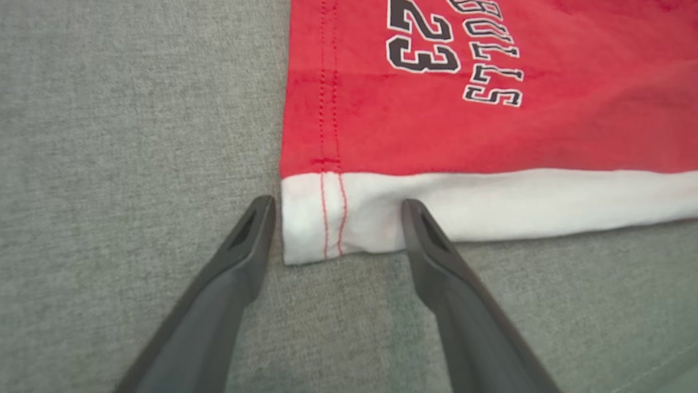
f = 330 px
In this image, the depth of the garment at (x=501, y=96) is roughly 5 inches.
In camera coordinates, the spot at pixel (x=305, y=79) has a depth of 4 inches.
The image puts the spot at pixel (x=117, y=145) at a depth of 4 inches.
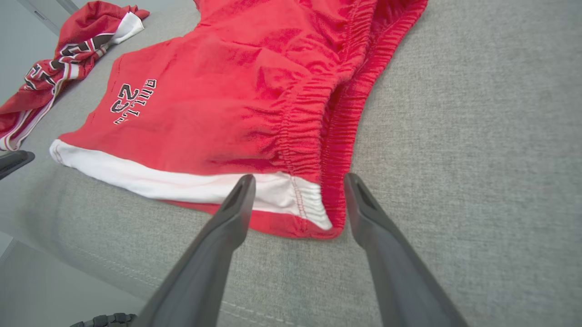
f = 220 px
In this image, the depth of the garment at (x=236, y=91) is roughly 6 inches.
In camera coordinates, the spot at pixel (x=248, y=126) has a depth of 4 inches.
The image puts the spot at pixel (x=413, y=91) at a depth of 5 inches.
